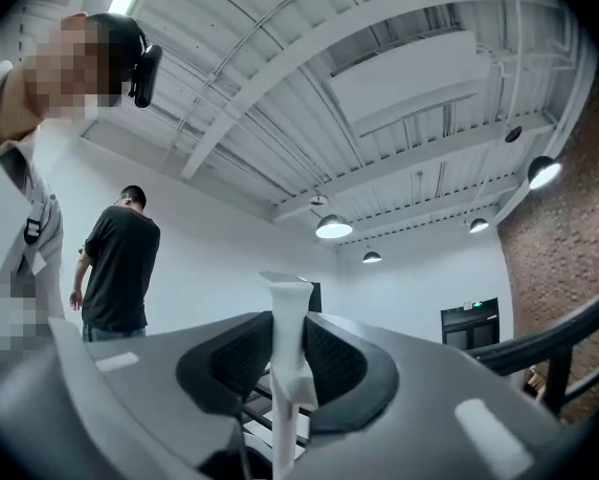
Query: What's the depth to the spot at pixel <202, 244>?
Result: Approx. 207 centimeters.
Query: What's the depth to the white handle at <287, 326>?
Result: Approx. 10 centimeters.
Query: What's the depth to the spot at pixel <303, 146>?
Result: Approx. 197 centimeters.
